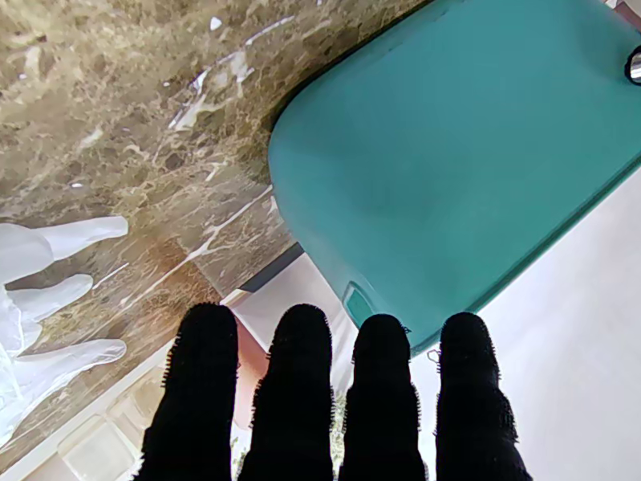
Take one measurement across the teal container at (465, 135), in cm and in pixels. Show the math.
Physical size ≈ 13.9 cm
Edges: (379, 36), (559, 237)
Apparent size = √((559 - 379)² + (237 - 36)²) = 270 px
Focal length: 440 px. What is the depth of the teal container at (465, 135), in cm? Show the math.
Distance from the camera = focal length × physical size / apparent size = 440 × 13.9 / 270 = 22.7 cm
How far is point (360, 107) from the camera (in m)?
0.221
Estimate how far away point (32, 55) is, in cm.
12.1
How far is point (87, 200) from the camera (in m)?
0.189
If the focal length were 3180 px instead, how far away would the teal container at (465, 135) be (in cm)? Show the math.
Distance from the camera = focal length × physical size / apparent size = 3180 × 13.9 / 270 = 163.7 cm
